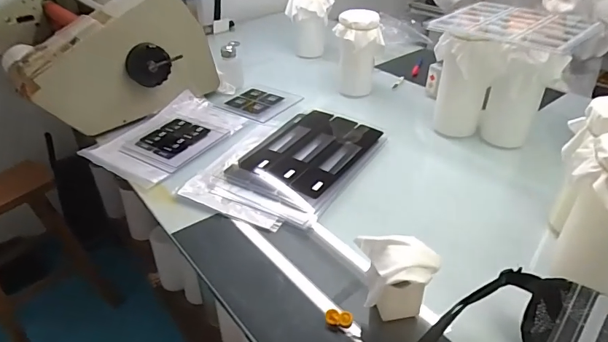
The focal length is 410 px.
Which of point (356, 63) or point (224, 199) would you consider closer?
point (224, 199)

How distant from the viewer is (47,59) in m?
0.879

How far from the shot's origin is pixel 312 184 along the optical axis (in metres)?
0.780

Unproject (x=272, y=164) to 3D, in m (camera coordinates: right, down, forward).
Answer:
(-0.064, -0.013, 0.839)

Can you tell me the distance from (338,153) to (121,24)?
22.25 inches

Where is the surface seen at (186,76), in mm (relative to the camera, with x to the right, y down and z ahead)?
(-302, -244, 1057)

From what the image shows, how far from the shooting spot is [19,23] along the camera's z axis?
1.246m

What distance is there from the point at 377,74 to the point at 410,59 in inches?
9.41

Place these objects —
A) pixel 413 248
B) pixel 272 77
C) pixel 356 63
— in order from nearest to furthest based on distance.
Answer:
1. pixel 413 248
2. pixel 356 63
3. pixel 272 77

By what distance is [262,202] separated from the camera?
76.3cm

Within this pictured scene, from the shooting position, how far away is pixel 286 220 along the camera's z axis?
0.716 metres

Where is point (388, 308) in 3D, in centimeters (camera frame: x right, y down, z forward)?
(11.3, 18.4, 55.3)

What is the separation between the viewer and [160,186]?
2.702 ft

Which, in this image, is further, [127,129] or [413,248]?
[127,129]

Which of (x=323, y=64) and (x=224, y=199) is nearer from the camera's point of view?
(x=224, y=199)

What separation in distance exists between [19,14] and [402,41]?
1.228m

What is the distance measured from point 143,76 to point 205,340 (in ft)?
2.665

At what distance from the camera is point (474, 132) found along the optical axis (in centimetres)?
96.5

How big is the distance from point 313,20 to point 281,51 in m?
0.179

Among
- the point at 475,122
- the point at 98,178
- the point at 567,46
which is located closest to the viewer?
the point at 567,46

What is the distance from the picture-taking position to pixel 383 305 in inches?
21.75

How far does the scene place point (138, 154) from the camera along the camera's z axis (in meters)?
0.914

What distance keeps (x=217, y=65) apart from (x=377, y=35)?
0.445 meters
